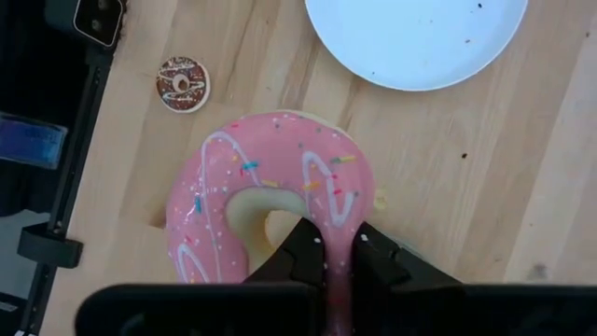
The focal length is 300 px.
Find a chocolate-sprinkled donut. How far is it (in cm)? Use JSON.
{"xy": [183, 77], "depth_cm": 26.6}
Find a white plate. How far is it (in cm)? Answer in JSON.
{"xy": [415, 45], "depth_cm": 27.6}
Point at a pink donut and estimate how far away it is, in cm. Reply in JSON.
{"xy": [274, 153], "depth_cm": 9.3}
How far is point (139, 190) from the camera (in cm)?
28.8
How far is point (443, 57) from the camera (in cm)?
27.5
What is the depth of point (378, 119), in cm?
28.2
